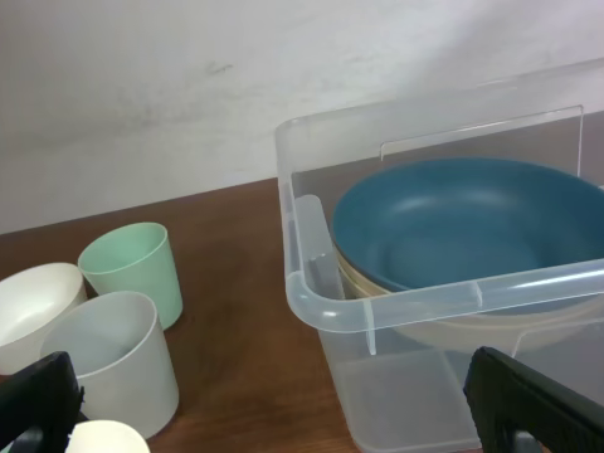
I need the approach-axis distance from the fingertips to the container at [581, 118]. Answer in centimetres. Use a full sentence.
The gripper's remaining advance to be level with the container at [581, 118] is 32.2 centimetres.
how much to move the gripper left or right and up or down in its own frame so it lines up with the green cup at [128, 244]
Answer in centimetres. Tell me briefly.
Go 13.7 centimetres left and 10.8 centimetres down.
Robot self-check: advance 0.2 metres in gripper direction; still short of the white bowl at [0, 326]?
Yes
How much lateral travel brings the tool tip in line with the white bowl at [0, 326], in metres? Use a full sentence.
The lateral offset of the white bowl at [0, 326] from the gripper fingertips is 0.273 metres left.
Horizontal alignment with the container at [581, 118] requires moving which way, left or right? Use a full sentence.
To bring the tool in line with the container at [581, 118], nudge it right.
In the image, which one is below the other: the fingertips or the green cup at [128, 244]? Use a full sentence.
The fingertips appear below the green cup at [128, 244] in the image.
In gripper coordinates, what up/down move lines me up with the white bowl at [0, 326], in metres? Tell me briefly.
Shift 0.191 metres down.
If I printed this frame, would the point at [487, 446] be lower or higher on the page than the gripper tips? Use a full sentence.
In the frame, the point at [487, 446] appears lower than the gripper tips.
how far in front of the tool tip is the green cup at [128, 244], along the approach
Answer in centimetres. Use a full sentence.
The forward distance from the fingertips along the approach axis to the green cup at [128, 244] is 26.0 centimetres.
